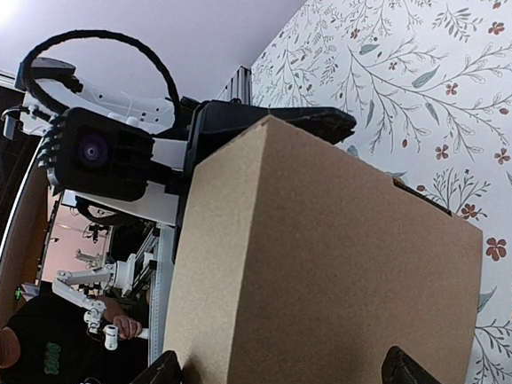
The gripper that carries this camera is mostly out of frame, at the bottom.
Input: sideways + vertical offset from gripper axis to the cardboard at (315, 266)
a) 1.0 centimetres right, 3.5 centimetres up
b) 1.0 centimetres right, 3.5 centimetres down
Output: a) 1.0 centimetres right, 3.5 centimetres up
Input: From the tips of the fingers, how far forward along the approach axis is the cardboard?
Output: 1.1 centimetres.
